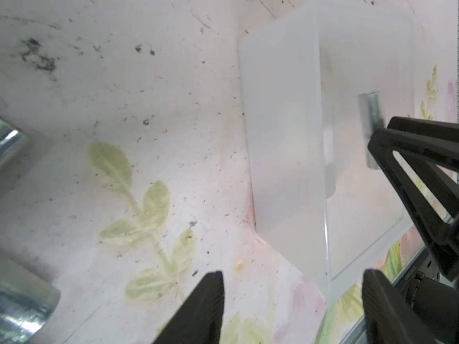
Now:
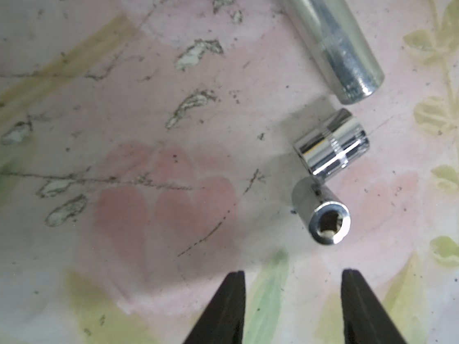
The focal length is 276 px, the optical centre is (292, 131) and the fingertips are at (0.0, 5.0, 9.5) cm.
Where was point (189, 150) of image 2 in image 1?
out of view
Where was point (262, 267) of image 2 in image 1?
out of view
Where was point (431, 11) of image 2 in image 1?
[129, 201]
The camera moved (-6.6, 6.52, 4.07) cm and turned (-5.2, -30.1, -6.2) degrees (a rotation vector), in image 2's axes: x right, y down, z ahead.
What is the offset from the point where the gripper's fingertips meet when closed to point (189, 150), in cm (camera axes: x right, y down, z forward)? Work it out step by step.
Match in image 1: out of view, so can't triangulate
Depth ≈ 10.9 cm
Right of the camera = (x - centre x) × depth / focal length = (189 - 292) × 10.9 / 276 = -4.1 cm
Down from the camera = (y - centre y) × depth / focal length = (150 - 131) × 10.9 / 276 = 0.8 cm
From the fingertips = (right, down, depth) - fingertips = (-4.1, 0.8, 10.9) - (0.0, 5.0, 9.5) = (-4.1, -4.2, 1.4) cm
Between the fingers? no
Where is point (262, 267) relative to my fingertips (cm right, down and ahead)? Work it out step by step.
Match in image 1: out of view, so can't triangulate
Depth ≈ 12.6 cm
Right of the camera ≈ -1.4 cm
Down from the camera ≈ 5.8 cm
From the fingertips = (right, down, depth) - fingertips = (-1.4, 5.8, 12.6) - (0.0, 5.0, 9.5) = (-1.4, 0.8, 3.1) cm
Between the fingers? no
